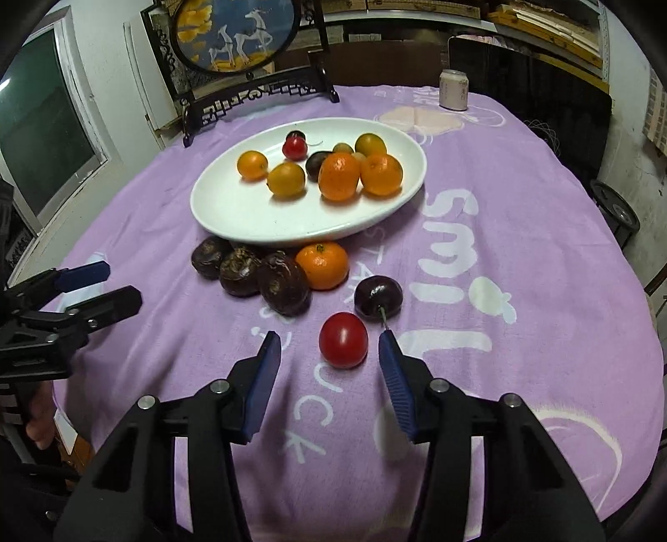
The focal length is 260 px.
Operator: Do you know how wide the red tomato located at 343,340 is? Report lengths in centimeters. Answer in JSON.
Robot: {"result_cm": 2.8}
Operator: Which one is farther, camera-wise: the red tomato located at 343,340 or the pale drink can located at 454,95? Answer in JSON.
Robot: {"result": "pale drink can"}
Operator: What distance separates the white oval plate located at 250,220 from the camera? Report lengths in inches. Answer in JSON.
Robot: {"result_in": 9.5}
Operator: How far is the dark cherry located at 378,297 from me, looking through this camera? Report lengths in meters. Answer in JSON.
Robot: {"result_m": 0.153}
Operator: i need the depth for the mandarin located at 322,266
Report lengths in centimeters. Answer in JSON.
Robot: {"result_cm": 17.2}
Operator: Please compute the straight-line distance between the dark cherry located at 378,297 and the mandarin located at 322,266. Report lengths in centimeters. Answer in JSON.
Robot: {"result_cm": 4.4}
